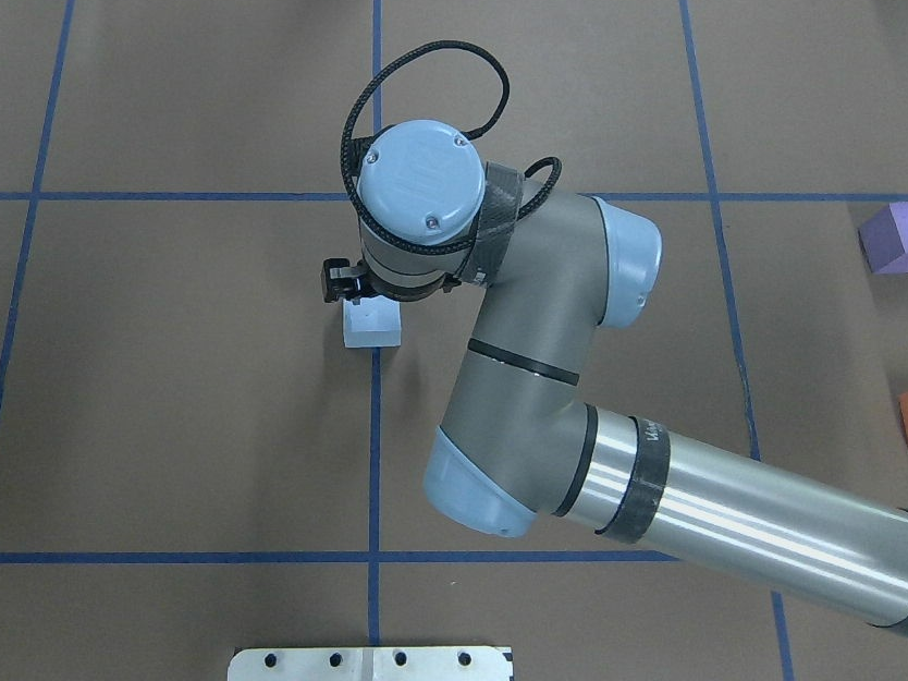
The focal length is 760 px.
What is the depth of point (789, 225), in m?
0.891
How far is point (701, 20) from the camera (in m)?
0.991
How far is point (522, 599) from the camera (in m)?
0.746
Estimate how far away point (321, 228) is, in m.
0.888
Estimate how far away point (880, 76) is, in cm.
97.5
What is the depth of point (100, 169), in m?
0.902
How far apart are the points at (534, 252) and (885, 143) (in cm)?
71.1
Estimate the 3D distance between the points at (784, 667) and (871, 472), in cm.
22.0
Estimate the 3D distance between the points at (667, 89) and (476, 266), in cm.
61.0
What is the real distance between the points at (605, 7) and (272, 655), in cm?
86.1
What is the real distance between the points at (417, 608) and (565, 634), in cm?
14.5
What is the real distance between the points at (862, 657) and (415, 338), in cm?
53.4
